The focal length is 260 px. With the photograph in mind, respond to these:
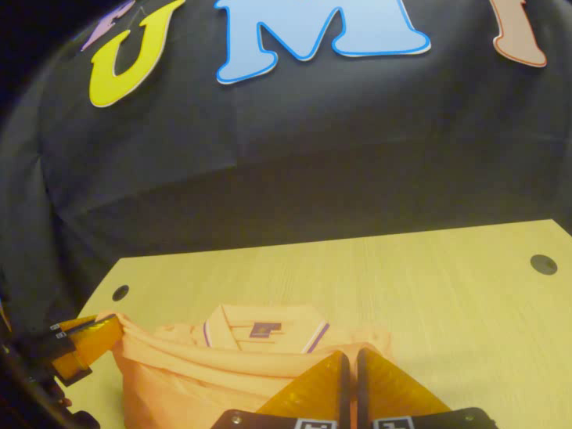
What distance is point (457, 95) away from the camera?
287 mm

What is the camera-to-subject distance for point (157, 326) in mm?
344

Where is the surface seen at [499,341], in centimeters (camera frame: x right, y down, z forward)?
(23.9, 16.5, 17.4)

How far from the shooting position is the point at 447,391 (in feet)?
0.496

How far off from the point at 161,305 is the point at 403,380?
43.1 cm

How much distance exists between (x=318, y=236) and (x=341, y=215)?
64mm

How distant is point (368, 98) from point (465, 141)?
179 millimetres

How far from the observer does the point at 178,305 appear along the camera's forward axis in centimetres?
38.3

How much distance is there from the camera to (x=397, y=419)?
0.165 feet

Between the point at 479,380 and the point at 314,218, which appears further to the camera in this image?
the point at 314,218

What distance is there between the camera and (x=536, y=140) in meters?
0.266

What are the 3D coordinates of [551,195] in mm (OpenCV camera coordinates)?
(529, -74, 296)

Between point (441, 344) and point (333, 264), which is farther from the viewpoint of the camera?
point (333, 264)

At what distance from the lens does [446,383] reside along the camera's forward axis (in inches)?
6.31

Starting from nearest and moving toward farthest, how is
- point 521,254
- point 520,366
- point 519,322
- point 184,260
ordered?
point 520,366 < point 519,322 < point 521,254 < point 184,260

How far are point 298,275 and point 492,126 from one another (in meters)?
0.436

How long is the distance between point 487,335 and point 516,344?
44 mm

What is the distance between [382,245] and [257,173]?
258 millimetres

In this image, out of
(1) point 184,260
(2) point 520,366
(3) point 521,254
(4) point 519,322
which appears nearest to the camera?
(2) point 520,366

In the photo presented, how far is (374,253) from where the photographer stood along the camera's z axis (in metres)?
0.389

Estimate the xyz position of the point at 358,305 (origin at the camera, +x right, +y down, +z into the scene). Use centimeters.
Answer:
(9.3, 13.7, 30.1)

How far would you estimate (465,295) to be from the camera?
0.840 feet
